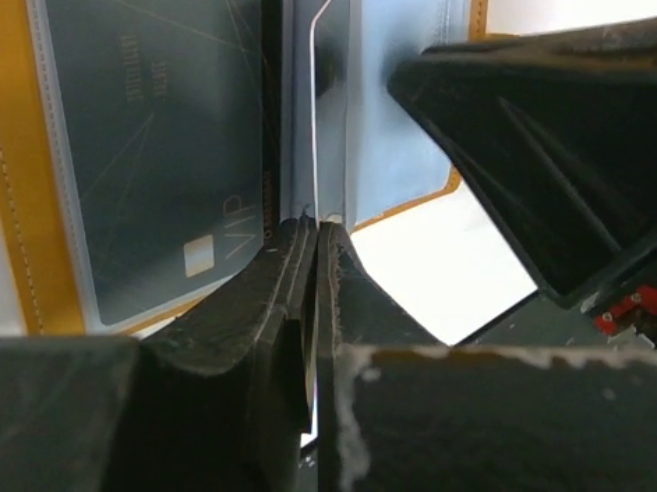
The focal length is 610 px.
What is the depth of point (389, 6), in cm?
17.1
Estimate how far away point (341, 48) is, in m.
0.166
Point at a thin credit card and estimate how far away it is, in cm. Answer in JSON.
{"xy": [166, 38], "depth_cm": 13.5}
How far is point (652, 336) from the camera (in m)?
0.136
